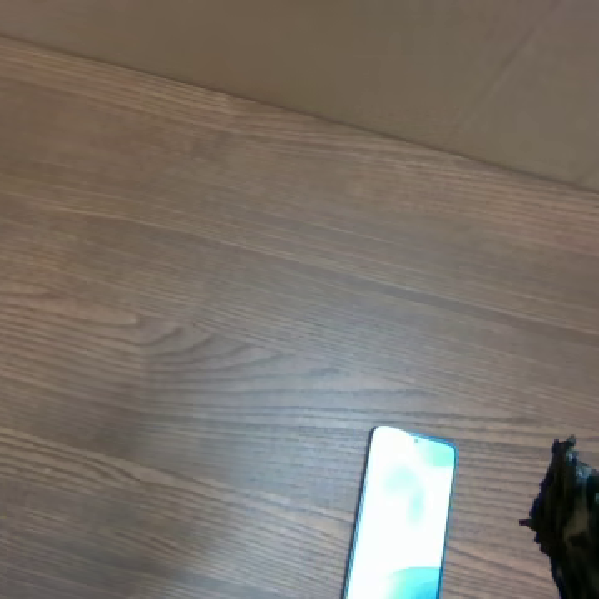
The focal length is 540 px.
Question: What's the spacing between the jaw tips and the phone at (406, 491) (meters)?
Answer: 0.407

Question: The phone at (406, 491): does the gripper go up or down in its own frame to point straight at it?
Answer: down

